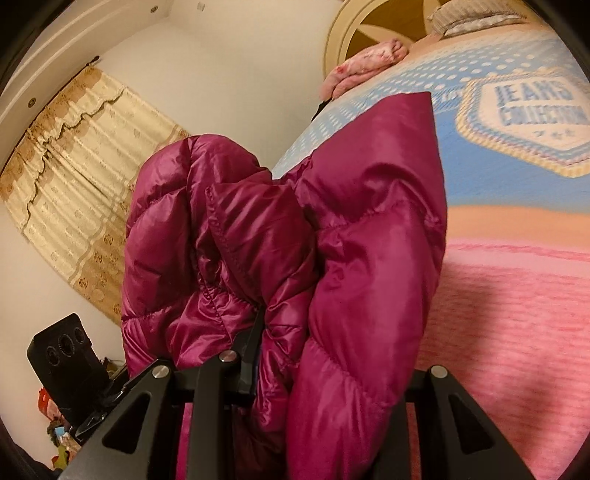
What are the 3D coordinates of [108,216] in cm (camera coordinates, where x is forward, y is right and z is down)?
(122.8, -139.6, -27.0)

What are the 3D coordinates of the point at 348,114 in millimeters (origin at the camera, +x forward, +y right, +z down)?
(551, 147, -397)

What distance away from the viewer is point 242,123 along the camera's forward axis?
1730 mm

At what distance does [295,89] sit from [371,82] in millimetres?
1443

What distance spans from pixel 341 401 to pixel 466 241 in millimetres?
145

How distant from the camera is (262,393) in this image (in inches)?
2.92

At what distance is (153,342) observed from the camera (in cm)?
11.2

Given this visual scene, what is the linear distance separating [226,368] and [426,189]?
0.315ft

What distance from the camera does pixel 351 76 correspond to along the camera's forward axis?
91.2cm

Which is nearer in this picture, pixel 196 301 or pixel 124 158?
pixel 196 301

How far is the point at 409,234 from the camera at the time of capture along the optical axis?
63 millimetres

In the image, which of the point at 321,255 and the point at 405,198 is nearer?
the point at 405,198

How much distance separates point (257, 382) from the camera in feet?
0.251

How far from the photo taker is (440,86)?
284 millimetres

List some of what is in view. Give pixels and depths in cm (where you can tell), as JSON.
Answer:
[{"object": "jacket", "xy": [332, 240], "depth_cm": 9.4}, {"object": "badge", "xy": [527, 118]}]

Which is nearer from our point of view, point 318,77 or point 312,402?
point 312,402

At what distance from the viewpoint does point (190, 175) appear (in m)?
0.103

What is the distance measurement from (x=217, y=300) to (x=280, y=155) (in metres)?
2.073
